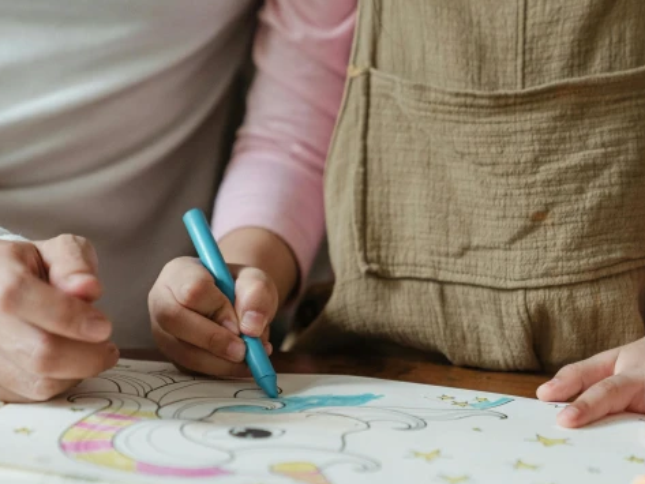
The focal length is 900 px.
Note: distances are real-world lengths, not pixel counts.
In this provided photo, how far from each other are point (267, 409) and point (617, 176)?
0.32 m

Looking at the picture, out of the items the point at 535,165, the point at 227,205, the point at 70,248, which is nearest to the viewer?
the point at 70,248

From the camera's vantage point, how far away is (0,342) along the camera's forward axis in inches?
20.1

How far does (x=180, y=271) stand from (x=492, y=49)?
289mm

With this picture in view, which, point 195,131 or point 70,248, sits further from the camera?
point 195,131

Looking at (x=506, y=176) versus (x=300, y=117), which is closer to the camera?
(x=506, y=176)

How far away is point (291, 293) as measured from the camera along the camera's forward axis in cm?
81

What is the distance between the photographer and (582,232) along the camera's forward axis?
665mm

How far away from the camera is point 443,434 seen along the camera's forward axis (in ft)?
1.61

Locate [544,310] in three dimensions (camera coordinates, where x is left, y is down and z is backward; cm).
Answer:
(-17, 5, -68)

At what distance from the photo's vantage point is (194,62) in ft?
2.76

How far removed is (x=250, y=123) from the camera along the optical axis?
0.84 metres

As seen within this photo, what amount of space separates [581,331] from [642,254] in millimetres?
73

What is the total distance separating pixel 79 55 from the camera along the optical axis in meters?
0.80

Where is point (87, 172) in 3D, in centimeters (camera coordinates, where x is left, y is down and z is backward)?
(22, -7, -84)

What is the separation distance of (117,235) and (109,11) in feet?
0.70

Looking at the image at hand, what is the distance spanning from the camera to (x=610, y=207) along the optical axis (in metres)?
0.67

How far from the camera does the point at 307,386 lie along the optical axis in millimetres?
589

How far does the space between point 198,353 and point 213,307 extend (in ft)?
0.11

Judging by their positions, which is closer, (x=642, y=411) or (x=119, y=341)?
(x=642, y=411)

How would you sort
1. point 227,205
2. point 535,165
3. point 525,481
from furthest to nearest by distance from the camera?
point 227,205, point 535,165, point 525,481

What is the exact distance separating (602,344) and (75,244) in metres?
0.39

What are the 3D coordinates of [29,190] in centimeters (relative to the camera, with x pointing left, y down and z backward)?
(27, -5, -82)
